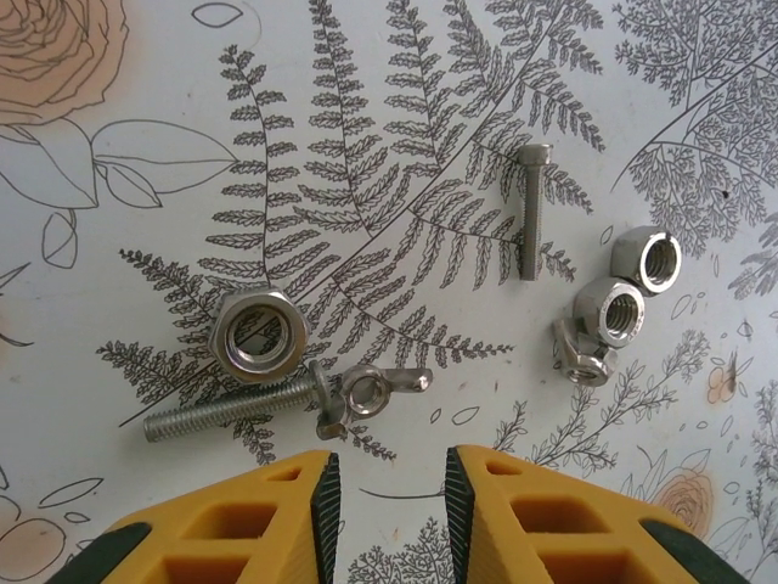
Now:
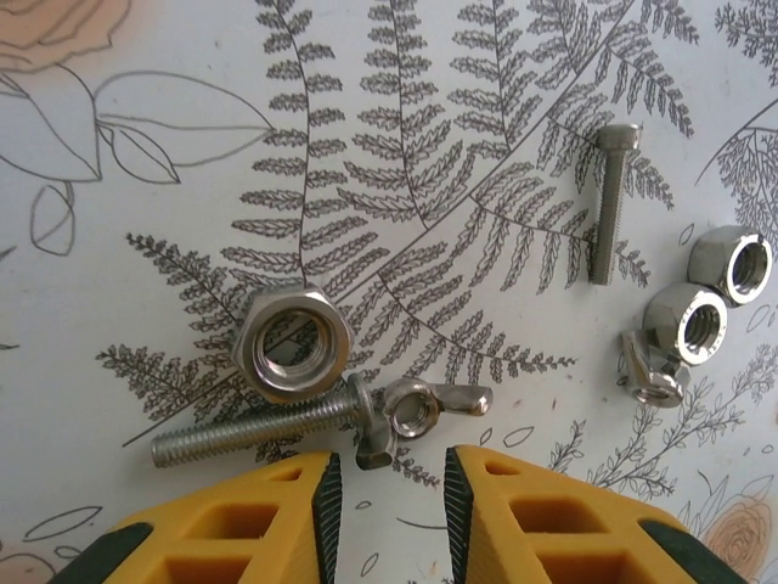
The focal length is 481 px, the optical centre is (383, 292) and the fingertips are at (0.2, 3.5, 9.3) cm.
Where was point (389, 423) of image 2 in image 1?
[346, 402]
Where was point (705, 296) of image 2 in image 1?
[622, 286]
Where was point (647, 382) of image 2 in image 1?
[575, 363]
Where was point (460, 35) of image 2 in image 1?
[391, 78]
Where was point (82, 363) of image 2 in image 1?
[85, 356]
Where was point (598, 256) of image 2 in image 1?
[525, 256]
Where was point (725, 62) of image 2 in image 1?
[627, 88]
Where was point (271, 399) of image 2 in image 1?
[242, 382]
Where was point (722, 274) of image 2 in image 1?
[636, 267]
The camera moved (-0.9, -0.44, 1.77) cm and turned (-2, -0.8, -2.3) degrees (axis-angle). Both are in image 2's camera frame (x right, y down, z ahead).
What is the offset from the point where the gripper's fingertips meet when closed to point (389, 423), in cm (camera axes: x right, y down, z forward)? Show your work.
Same point in image 1: (346, 402)
Lens distortion: small
Without the rotation = (346, 402) rotated by (2, 0.8, 2.3) degrees = (349, 383)
Parallax in x = 349 - 389 = -40 px
Pixels from centre = 349 - 383 = -34 px
Depth = (focal length × move right - pixels from centre × move ahead) / parallax = (481 × (-0.9) - (-34) × 1.77) / (-40) = (-432.9 - (-60.18)) / (-40) = -372.72 / (-40) = 9.3 cm
Right of the camera = (x - centre x) × depth / focal length = (389 - 383) × 9.3 / 481 = 0.1 cm
Down from the camera = (y - centre y) × depth / focal length = (423 - 292) × 9.3 / 481 = 2.5 cm
Offset = (right, down, depth) - fingertips = (0.1, 2.5, 9.3) - (0.2, 3.5, 9.3) = (-0.1, -1.0, 0.0) cm
Between the fingers? yes
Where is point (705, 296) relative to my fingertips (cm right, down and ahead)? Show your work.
Same point in image 1: (622, 286)
Lens distortion: small
Without the rotation = (622, 286) rotated by (2, 0.8, 2.3) degrees = (631, 279)
Parallax in x = 631 - 705 = -74 px
Pixels from centre = 631 - 383 = 248 px
Depth = (focal length × move right - pixels from centre × move ahead) / parallax = (481 × (-0.9) - 248 × 1.77) / (-74) = (-432.9 - 438.96) / (-74) = -871.86 / (-74) = 11.8 cm
Right of the camera = (x - centre x) × depth / focal length = (705 - 383) × 11.8 / 481 = 7.9 cm
Down from the camera = (y - centre y) × depth / focal length = (296 - 292) × 11.8 / 481 = 0.1 cm
Offset = (right, down, depth) - fingertips = (7.9, 0.1, 11.8) - (0.2, 3.5, 9.3) = (7.7, -3.4, 2.5) cm
Between the fingers? no
